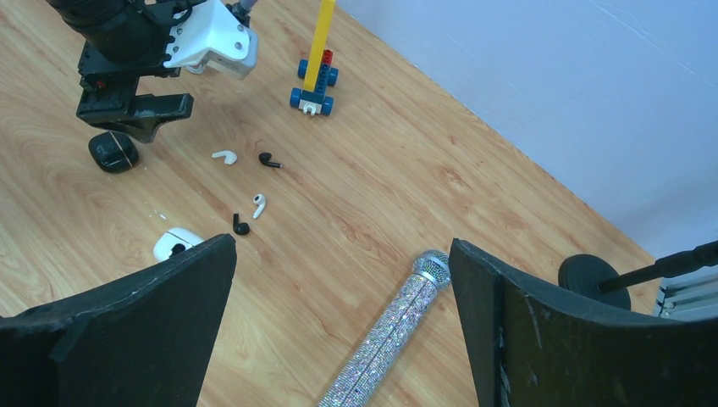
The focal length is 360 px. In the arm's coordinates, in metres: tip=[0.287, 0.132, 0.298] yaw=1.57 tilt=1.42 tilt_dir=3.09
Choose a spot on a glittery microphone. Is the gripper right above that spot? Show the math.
Glittery microphone: at (360, 377)
Where the gripper would land: (277, 349)
Offset right in the picture ≈ 0.081 m
Offset up in the picture ≈ -0.028 m
Picture right, in the arm's axes = (cos(yaw), sin(yaw)) = (cos(1.57), sin(1.57)) = (0.001, 1.000)
Picture up, in the arm's axes = (-sin(yaw), cos(yaw)) = (-1.000, 0.001)
Move = offset right * picture right + offset up * picture up = 0.081 * (0.001, 1.000) + (-0.028) * (-1.000, 0.001) = (0.028, 0.081) m
Goal = tip + move = (0.287, 0.132) + (0.028, 0.081) = (0.315, 0.213) m
Distance to move = sqrt(0.028^2 + 0.081^2) = 0.086 m
Lined up (within 0.02 m)? 0.086 >= 0.02, so no
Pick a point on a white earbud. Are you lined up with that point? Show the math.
White earbud: at (260, 201)
Where the gripper would land: (277, 349)
Offset right in the picture ≈ -0.041 m
Offset up in the picture ≈ 0.170 m
Picture right, in the arm's axes = (cos(yaw), sin(yaw)) = (cos(1.57), sin(1.57)) = (0.001, 1.000)
Picture up, in the arm's axes = (-sin(yaw), cos(yaw)) = (-1.000, 0.001)
Move = offset right * picture right + offset up * picture up = -0.041 * (0.001, 1.000) + 0.170 * (-1.000, 0.001) = (-0.170, -0.041) m
Goal = tip + move = (0.287, 0.132) + (-0.170, -0.041) = (0.117, 0.091) m
Distance to move = sqrt((-0.170)^2 + (-0.041)^2) = 0.175 m
Lined up (within 0.02 m)? 0.175 >= 0.02, so no
